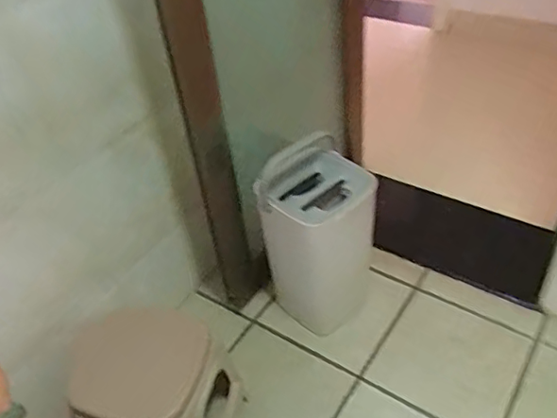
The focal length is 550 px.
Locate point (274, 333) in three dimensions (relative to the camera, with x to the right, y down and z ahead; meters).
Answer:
(-0.011, 0.307, 1.360)

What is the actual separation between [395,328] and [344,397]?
214 millimetres

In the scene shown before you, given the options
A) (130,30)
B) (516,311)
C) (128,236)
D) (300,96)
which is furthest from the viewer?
(300,96)

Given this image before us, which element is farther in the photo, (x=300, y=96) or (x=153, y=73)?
(x=300, y=96)

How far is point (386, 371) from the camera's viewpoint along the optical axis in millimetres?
1238

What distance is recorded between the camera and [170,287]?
4.180 ft

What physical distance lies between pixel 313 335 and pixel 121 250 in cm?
50.2

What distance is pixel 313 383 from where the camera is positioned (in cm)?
126.7

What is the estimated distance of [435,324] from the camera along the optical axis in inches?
52.25

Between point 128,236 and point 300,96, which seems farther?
point 300,96

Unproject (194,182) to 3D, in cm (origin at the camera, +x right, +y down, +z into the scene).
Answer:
(-18.9, -5.9, 124.3)

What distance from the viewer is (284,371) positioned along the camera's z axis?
130.4 centimetres

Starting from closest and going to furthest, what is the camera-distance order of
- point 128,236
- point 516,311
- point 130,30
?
point 130,30
point 128,236
point 516,311

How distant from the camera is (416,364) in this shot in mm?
1252

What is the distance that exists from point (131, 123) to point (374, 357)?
73.8 cm

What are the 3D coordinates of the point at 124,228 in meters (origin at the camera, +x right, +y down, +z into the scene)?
(-0.325, 0.041, 1.158)

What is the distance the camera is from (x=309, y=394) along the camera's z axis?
4.113ft

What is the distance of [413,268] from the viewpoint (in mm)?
1438

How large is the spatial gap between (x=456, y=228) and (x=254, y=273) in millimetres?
648

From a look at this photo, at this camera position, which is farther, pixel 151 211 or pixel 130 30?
pixel 151 211

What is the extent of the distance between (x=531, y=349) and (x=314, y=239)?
550 mm

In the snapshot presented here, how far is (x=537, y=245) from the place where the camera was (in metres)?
1.479

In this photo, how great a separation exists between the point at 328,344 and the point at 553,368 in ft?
1.624
